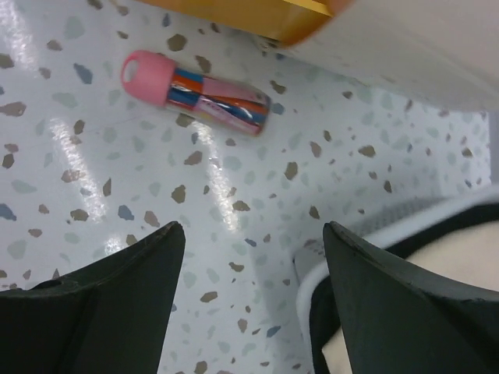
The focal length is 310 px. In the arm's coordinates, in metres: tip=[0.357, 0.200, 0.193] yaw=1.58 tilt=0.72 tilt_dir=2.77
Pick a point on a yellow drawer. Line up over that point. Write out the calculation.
Yellow drawer: pixel (286, 21)
Spot straight below the gripper: (199, 172)
Error right in the image ≈ 0.033 m
Error up in the image ≈ 0.107 m
Image right, in the arm's axes = (cos(yaw), sin(yaw)) = (cos(1.58), sin(1.58)) = (-0.009, 1.000)
Image up, in the arm's axes = (-sin(yaw), cos(yaw)) = (-1.000, -0.009)
Move = error right * image right + error up * image up = 0.033 * (-0.009, 1.000) + 0.107 * (-1.000, -0.009) = (-0.107, 0.032) m
New position = tip + move = (0.357, 0.200) + (-0.107, 0.032) = (0.250, 0.232) m
Length of the move = sqrt((-0.107)^2 + 0.032^2) = 0.112 m
Lined up already (within 0.02 m)? 0.112 >= 0.02, so no
